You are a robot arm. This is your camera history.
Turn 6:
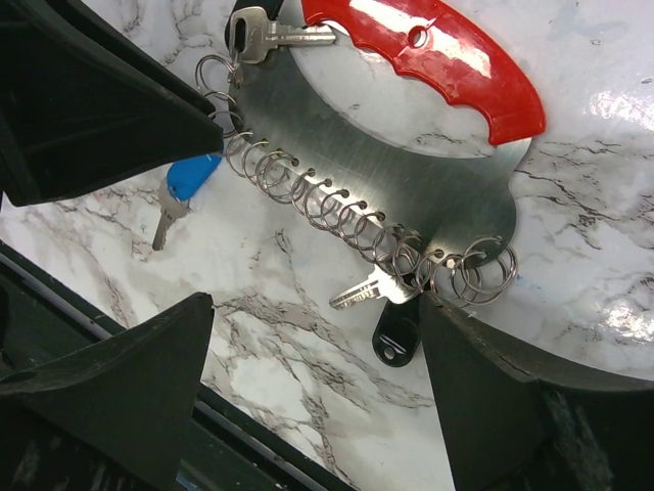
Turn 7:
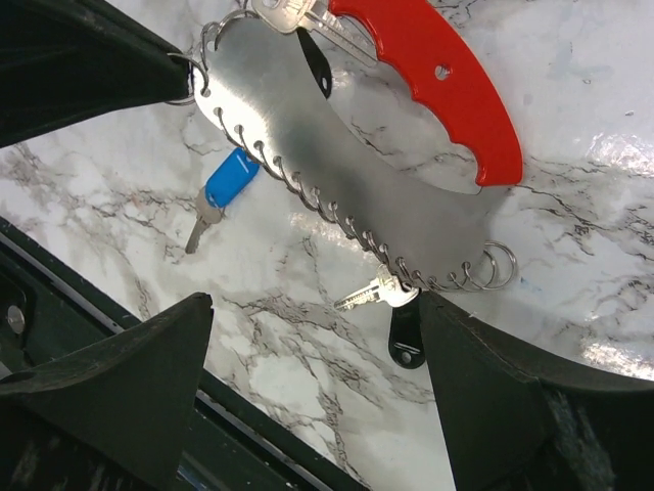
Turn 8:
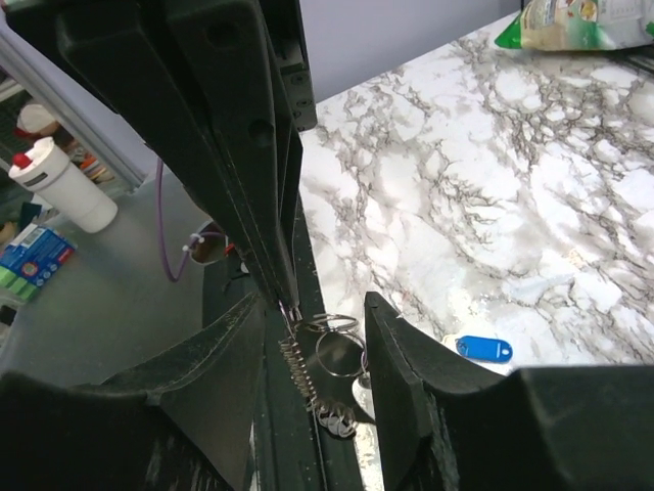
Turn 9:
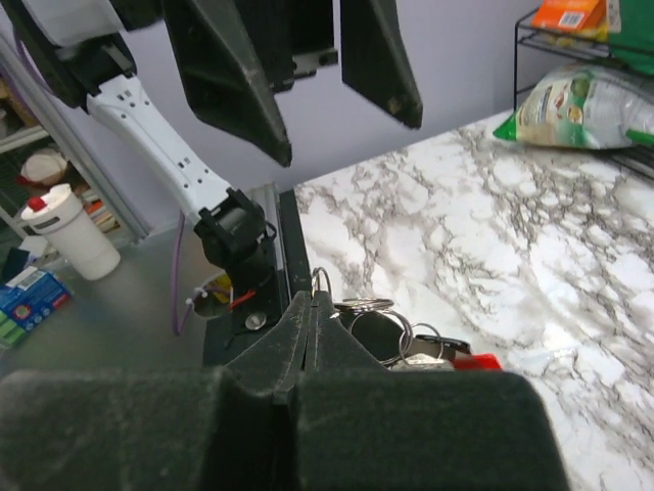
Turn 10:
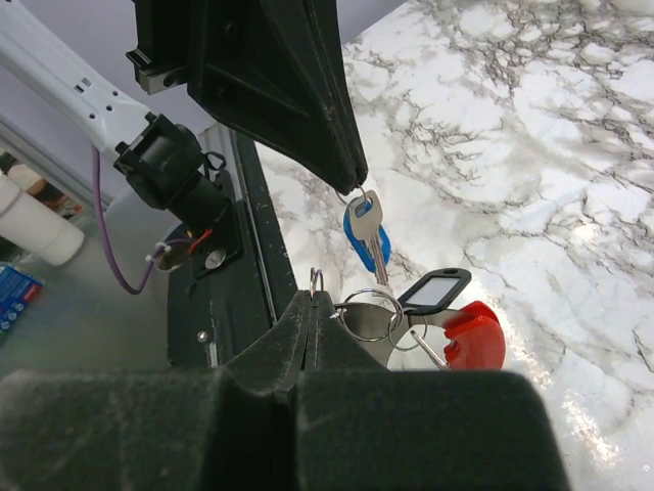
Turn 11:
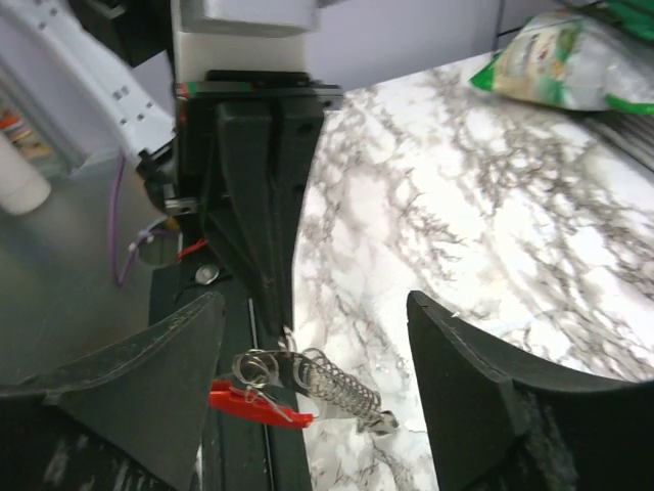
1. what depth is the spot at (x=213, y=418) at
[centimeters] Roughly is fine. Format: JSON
{"estimate_cm": 40}
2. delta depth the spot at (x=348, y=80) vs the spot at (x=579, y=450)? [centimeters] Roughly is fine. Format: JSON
{"estimate_cm": 70}
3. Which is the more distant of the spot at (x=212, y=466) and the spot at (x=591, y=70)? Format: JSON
{"estimate": "spot at (x=591, y=70)"}
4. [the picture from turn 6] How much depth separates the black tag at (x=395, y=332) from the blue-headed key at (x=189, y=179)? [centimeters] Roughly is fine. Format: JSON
{"estimate_cm": 4}
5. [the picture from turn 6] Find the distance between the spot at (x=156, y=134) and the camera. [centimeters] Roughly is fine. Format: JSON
{"estimate_cm": 17}
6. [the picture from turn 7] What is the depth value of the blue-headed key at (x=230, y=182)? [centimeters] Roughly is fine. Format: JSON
{"estimate_cm": 25}
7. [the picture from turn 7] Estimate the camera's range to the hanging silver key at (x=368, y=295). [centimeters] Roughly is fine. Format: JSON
{"estimate_cm": 22}
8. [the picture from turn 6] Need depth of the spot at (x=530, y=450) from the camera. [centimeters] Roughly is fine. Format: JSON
{"estimate_cm": 7}
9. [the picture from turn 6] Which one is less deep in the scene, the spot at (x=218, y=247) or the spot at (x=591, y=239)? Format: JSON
{"estimate": "spot at (x=591, y=239)"}
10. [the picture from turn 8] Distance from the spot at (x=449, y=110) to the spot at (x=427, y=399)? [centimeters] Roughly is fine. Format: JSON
{"estimate_cm": 62}
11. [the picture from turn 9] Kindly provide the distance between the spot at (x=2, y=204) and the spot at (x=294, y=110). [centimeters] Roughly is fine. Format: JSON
{"estimate_cm": 231}
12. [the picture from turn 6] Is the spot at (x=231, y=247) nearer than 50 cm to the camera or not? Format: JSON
{"estimate": true}
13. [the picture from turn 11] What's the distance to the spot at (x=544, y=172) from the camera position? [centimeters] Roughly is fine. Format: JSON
{"estimate_cm": 53}
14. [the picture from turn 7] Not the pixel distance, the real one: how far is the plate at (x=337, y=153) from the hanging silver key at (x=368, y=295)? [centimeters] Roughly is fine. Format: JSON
{"estimate_cm": 9}
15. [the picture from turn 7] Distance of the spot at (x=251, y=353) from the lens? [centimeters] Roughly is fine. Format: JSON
{"estimate_cm": 27}
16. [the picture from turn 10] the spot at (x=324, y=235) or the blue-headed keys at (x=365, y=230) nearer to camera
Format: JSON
{"estimate": "blue-headed keys at (x=365, y=230)"}
